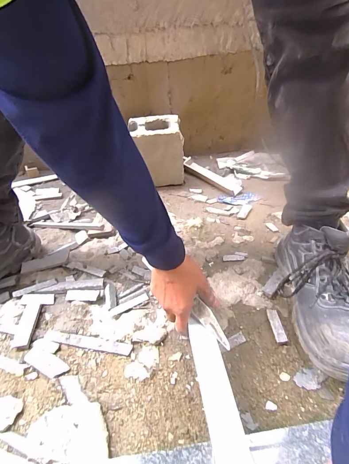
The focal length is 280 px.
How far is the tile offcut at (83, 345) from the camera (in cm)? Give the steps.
Edge pixels: (45, 335), (131, 350)
Actual size ≈ 15.0 cm
Size in the image = √((131 − 45)² + (350 − 335)²) = 87 px
Distance from the camera = focal length × actual size / size in the image = 280 × 15.0 / 87 = 48.3 cm
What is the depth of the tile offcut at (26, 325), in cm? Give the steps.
Edge pixels: (36, 300), (18, 349)
Actual size ≈ 9.3 cm
Size in the image = √((36 − 18)² + (349 − 300)²) = 52 px
Distance from the camera = focal length × actual size / size in the image = 280 × 9.3 / 52 = 50.1 cm
